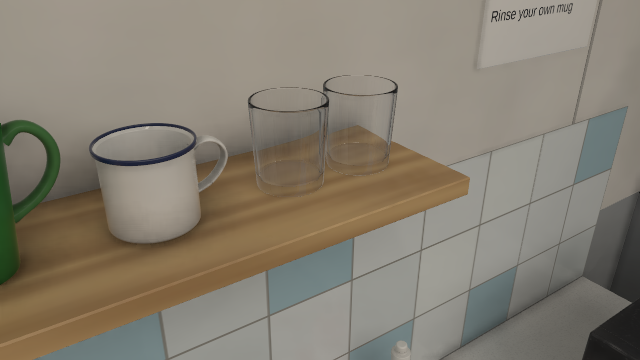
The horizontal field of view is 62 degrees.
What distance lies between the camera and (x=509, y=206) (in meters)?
1.031

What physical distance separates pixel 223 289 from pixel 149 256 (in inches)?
10.62

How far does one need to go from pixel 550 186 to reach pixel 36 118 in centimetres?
95.0

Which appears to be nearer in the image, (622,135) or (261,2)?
(261,2)

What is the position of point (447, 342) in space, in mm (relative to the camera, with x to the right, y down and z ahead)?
(260, 331, 1088)

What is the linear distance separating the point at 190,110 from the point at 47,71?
145 millimetres

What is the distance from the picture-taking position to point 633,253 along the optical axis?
142.0 cm

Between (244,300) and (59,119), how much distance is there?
344mm

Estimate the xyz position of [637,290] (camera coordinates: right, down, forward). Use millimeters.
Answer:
(853, 297, 1436)

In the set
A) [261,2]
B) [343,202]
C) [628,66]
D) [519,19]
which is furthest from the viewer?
[628,66]

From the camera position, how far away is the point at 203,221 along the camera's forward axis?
49.3 cm

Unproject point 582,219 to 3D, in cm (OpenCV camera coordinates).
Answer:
(60.7, 9.1, 123.7)

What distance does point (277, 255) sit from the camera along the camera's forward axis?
460mm

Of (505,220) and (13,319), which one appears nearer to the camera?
(13,319)

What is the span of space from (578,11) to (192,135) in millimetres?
760

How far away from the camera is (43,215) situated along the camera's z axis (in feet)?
1.645

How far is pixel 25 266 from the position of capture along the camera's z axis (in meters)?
0.428

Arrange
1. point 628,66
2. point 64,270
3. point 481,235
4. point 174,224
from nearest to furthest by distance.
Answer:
point 64,270
point 174,224
point 481,235
point 628,66

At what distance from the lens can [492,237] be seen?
3.404 ft

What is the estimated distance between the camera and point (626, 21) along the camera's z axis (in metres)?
1.029

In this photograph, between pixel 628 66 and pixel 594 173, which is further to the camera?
pixel 594 173

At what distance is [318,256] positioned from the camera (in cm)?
77.8

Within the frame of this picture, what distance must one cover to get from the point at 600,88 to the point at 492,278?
437 millimetres
